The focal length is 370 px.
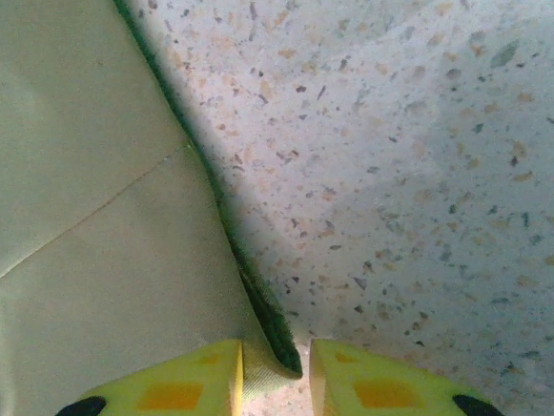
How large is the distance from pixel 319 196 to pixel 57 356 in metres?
0.157

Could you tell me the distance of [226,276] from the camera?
0.349 feet

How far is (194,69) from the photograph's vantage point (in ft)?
0.316

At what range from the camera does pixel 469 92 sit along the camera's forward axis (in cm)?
6.9

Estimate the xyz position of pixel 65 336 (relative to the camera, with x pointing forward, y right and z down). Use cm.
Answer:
(16.1, -9.4, 5.7)

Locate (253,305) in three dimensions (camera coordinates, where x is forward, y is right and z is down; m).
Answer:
(0.108, -0.007, 0.028)

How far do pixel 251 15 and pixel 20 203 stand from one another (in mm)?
128

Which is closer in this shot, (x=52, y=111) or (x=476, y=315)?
(x=476, y=315)

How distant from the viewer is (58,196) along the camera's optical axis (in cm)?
13.7

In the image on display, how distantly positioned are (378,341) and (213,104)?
7.2 centimetres

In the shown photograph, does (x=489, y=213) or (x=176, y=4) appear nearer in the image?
(x=489, y=213)

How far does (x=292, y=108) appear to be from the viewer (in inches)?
3.39

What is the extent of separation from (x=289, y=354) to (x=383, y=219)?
49 mm

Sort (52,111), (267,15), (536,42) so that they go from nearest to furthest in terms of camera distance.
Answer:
1. (536,42)
2. (267,15)
3. (52,111)

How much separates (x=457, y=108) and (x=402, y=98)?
0.40 inches

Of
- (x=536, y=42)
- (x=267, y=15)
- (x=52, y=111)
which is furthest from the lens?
(x=52, y=111)

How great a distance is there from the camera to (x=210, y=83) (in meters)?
0.095

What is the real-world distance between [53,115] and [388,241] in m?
0.117

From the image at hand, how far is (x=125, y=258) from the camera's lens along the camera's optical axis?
0.126 meters

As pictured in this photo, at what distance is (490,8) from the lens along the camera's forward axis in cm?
6.4

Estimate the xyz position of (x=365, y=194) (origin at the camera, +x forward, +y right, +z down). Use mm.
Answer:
(83, 19, -3)

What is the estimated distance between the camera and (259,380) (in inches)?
4.07
